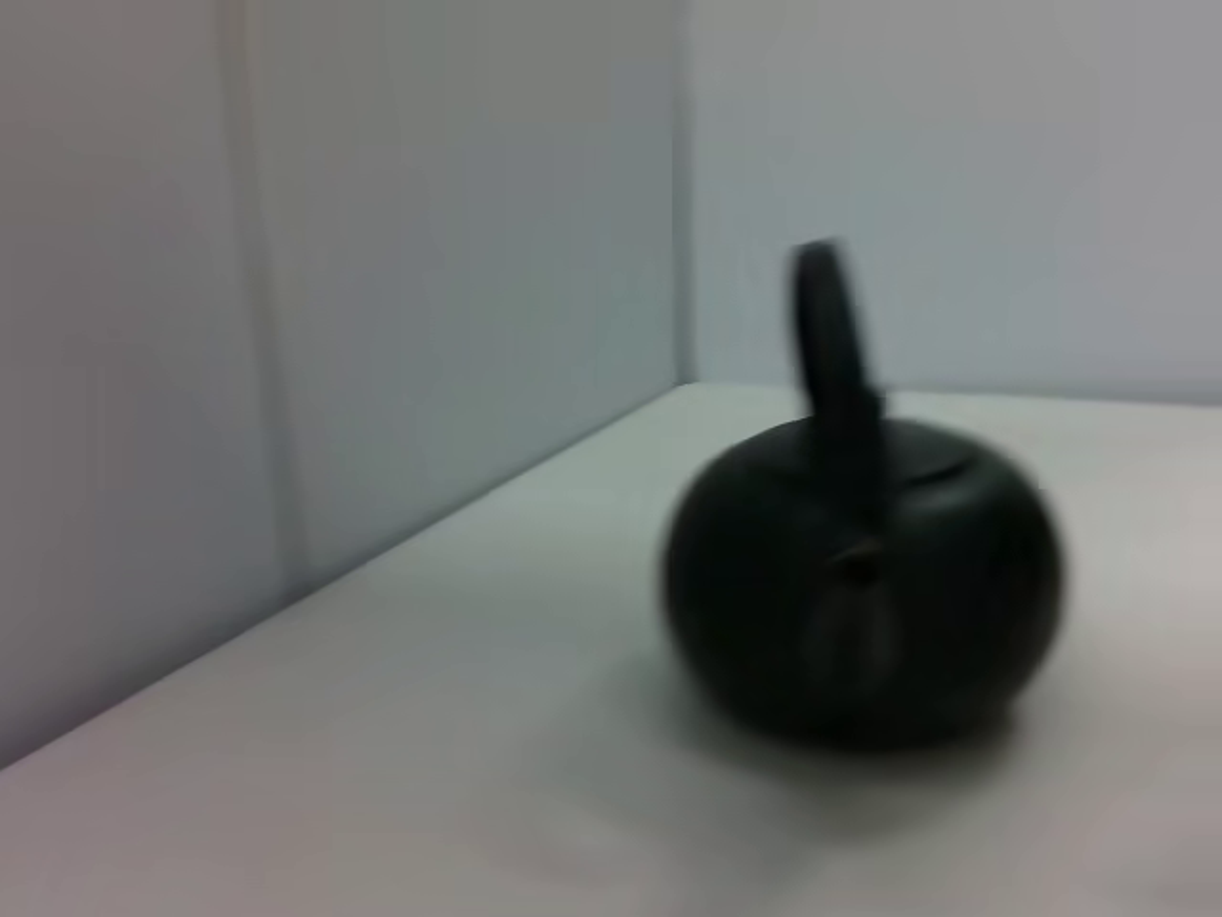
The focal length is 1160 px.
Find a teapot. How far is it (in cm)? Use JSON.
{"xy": [862, 602], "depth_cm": 30.2}
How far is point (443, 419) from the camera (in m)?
0.607
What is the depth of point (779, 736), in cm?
38.4
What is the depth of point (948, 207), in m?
0.746
